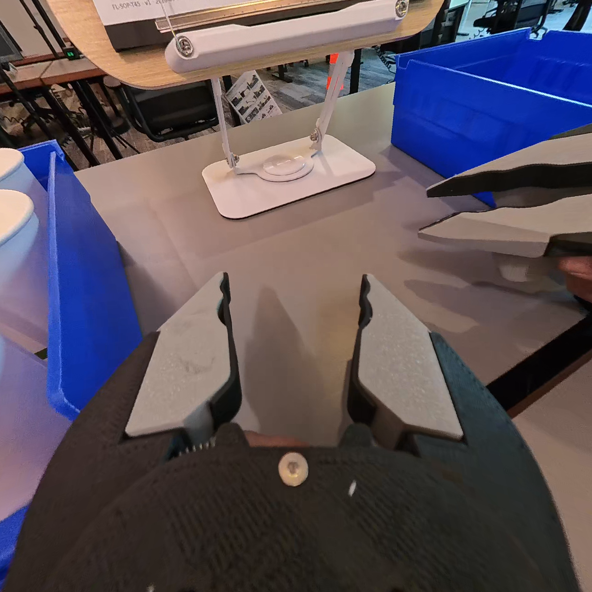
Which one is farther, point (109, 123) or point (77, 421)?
point (109, 123)

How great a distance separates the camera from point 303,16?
20.9 cm

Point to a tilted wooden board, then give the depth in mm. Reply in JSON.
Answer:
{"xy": [134, 64], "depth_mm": 192}

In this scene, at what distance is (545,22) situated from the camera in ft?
10.54

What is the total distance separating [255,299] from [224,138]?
218mm

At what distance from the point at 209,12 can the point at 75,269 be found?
218mm

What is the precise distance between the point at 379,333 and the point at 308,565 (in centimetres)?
6.4

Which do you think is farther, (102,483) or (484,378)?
(484,378)

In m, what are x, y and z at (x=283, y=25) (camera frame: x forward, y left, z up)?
(0.196, 0.010, 0.213)

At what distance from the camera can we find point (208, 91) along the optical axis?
150.3 centimetres

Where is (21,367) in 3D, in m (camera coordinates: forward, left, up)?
(0.101, 0.112, -0.029)

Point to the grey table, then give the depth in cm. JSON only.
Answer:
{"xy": [288, 249], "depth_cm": 26.2}

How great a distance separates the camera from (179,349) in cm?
8.2

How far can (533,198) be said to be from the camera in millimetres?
162

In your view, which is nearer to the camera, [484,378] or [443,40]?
[484,378]

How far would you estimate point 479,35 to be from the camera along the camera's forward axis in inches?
121.56

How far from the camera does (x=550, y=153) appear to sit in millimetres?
143

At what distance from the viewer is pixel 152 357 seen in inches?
3.10

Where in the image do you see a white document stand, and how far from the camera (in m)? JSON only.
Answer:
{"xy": [288, 179], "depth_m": 0.339}

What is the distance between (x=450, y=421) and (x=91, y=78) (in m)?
2.47
